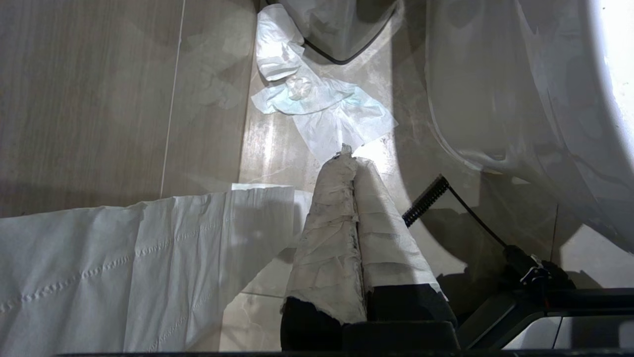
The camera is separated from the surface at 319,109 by 62.4 centimetres.
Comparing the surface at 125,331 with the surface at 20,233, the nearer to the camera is the surface at 20,233.
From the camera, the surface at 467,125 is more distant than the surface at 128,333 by 39.3 centimetres.
